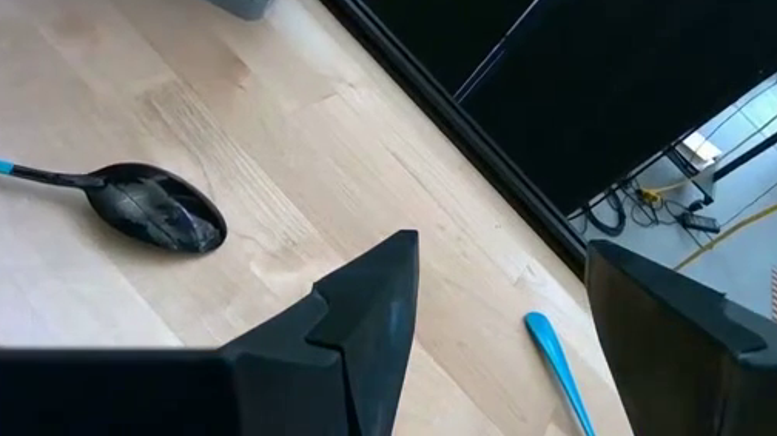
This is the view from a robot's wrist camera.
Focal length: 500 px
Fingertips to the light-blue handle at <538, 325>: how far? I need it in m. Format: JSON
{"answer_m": 0.263}
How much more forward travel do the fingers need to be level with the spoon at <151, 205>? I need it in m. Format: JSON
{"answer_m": 0.119}
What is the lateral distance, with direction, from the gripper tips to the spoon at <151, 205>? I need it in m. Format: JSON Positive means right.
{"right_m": -0.159}
